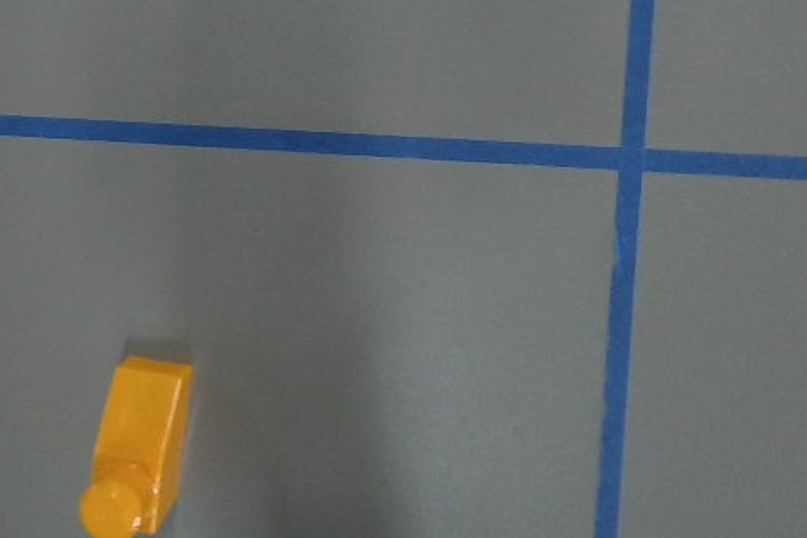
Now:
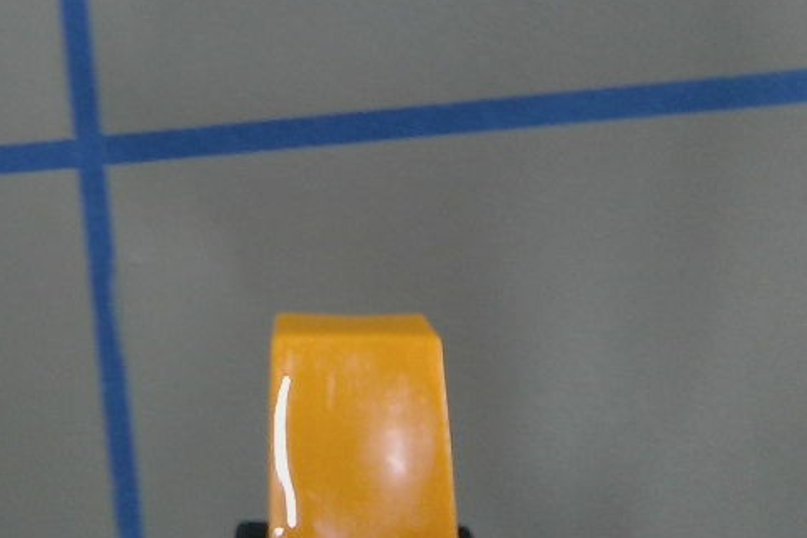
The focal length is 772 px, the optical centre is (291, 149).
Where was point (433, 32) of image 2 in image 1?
[11, 68]
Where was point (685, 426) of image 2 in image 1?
[130, 345]
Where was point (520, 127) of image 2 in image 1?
[55, 138]
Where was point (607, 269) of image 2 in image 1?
[96, 237]
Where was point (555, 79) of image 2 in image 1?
[80, 110]
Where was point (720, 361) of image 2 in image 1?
[156, 306]
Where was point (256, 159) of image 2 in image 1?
out of view
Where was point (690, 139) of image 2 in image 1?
[155, 161]
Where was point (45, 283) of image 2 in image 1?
out of view
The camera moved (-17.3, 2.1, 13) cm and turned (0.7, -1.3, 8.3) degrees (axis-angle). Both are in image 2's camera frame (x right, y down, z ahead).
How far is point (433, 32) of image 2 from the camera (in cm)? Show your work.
Same point in image 1: (11, 68)
Lens distortion: small
Without the rotation = (11, 68) rotated by (-0.7, 1.3, -8.3) degrees = (23, 118)
Parallax in x = 23 - 433 = -410 px
Pixels from centre = 23 - 291 = -268 px
Depth = (focal length · move right - pixels from centre · move ahead) / parallax = (772 · (-17.3) - (-268) · 13) / (-410) = (-13355.6 - (-3484)) / (-410) = -9871.6 / (-410) = 24.1 cm
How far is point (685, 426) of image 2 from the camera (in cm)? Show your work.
Same point in image 1: (130, 345)
Lens distortion: small
Without the rotation = (130, 345) rotated by (-0.7, 1.3, -8.3) degrees = (178, 374)
Parallax in x = 178 - 685 = -507 px
Pixels from centre = 178 - 291 = -113 px
Depth = (focal length · move right - pixels from centre · move ahead) / parallax = (772 · (-17.3) - (-113) · 13) / (-507) = (-13355.6 - (-1469)) / (-507) = -11886.6 / (-507) = 23.4 cm
